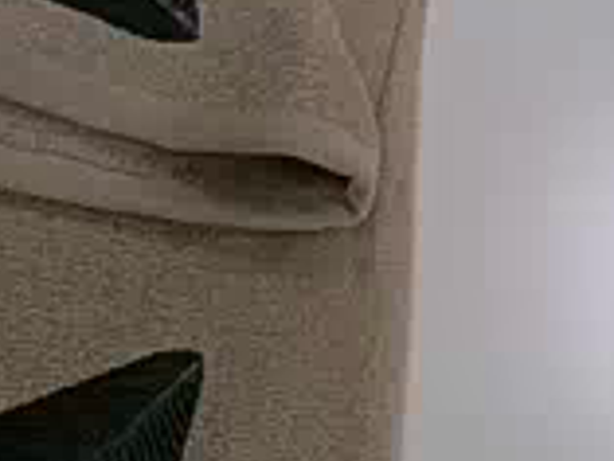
Does the point at column 1, row 130 fall at a range of less than 300 mm from the camera? Yes or no?
Answer:
yes
Find the distance between the point at column 318, row 60 and the point at column 338, row 443. No need to be exact. Tell me briefly.
Answer:
Roughly 122 mm in a straight line.
please estimate depth for the point at column 177, row 369
No need to be exact. Tell me briefly.
Answer:
Looks like 201 mm.
The point at column 338, row 443 — depth? No need to be exact. Tell me briefly.
Answer:
Roughly 253 mm.
I'm trying to figure out how much farther back the point at column 537, row 142 is than the point at column 381, row 435. Any idea? No need to be exact. Tell me briefly.
Answer:
About 91 mm.
Where along the depth axis is the point at column 318, row 60, counting from the camera? No need to be exact. Tell me briefly.
Answer:
284 mm or so.
Work out how far the point at column 486, row 240 is from the point at column 177, row 369. No need to be exact. Tell me briefly.
Answer:
Around 152 mm, point to point.
